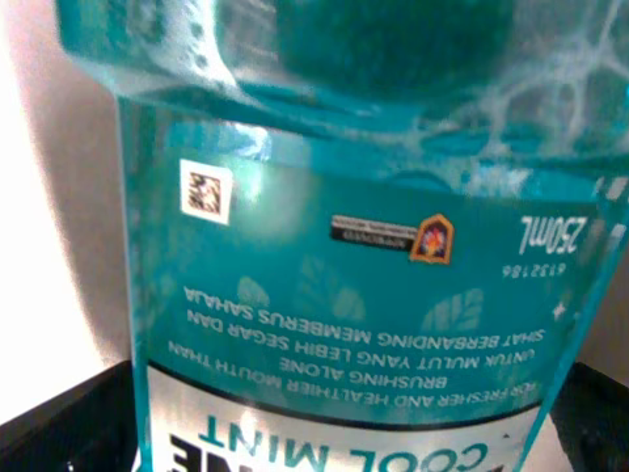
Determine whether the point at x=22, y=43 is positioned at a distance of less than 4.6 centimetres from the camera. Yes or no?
No

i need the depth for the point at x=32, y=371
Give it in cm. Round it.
10 centimetres

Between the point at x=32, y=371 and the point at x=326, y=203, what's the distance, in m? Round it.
0.09 metres

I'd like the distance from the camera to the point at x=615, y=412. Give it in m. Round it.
0.07 metres

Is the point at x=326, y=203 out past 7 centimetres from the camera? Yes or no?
No

